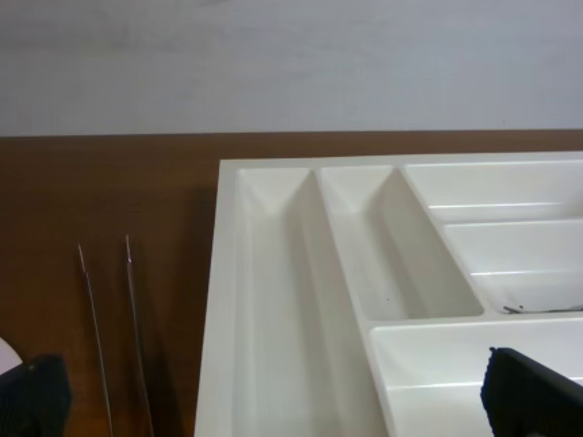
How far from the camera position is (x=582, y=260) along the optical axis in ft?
1.212

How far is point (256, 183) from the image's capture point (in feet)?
1.372

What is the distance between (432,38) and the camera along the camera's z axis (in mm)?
564

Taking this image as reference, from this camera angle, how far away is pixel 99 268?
0.367 meters

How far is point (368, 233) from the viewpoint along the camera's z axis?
1.342 feet

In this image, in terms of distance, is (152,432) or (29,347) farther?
(29,347)

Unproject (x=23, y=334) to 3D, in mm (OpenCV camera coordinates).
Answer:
(-191, 83, 306)

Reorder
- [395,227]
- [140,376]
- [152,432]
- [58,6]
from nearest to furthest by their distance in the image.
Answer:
[152,432], [140,376], [395,227], [58,6]

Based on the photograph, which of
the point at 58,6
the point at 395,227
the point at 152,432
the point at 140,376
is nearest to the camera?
the point at 152,432

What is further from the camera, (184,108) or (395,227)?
(184,108)

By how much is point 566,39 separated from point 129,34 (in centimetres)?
56.0

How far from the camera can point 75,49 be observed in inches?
21.38

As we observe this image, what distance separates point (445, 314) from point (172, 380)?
19.2 cm

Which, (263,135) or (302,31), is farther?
(263,135)

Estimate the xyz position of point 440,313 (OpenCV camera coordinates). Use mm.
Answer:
(107, 68, 317)

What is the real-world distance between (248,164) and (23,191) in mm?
256

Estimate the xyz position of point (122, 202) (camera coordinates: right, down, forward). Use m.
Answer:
(-0.177, -0.017, 0.454)

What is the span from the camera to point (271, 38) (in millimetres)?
552

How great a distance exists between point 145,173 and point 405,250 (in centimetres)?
30.5

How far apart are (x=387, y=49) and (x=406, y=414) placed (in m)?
0.456

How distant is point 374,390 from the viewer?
24.9cm

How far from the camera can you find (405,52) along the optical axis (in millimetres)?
571

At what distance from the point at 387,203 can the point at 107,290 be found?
0.260 m
